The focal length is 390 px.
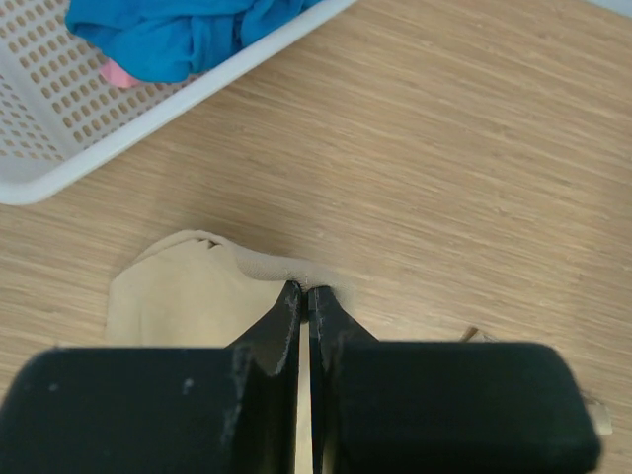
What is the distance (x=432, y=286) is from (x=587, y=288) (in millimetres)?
173

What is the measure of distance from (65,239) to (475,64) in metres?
0.431

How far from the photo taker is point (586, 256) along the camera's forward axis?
0.406 meters

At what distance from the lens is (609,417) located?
0.399 m

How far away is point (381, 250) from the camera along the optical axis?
14.99 inches

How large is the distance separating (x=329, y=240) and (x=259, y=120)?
132 millimetres

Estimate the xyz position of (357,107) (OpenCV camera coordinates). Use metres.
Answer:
(0.040, -0.129, 0.379)

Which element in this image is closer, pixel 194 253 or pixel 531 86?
pixel 194 253

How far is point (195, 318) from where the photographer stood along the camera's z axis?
328 millimetres

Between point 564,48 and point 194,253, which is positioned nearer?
point 194,253

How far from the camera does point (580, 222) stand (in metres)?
0.406

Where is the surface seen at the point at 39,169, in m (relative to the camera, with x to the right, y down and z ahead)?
(-0.208, -0.052, 0.287)

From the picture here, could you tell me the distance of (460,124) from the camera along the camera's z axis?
0.392 metres

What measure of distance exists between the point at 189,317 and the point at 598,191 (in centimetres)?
43.4

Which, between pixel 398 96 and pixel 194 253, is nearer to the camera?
pixel 194 253

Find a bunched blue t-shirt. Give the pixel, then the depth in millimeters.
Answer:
(179, 30), 289 millimeters

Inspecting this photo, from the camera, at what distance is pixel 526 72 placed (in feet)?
1.315

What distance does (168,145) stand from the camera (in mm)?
358
